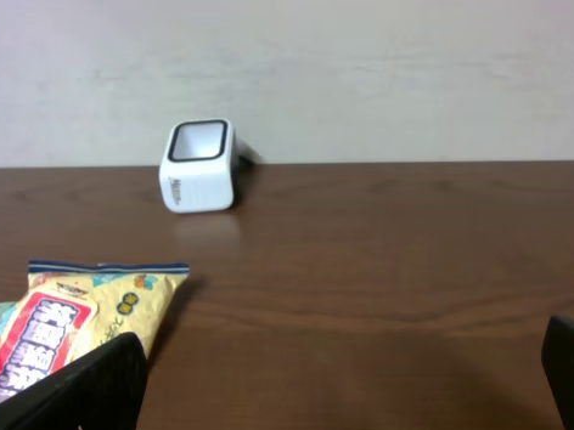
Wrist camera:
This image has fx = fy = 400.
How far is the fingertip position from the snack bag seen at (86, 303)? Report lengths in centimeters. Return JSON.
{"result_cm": 29.2}
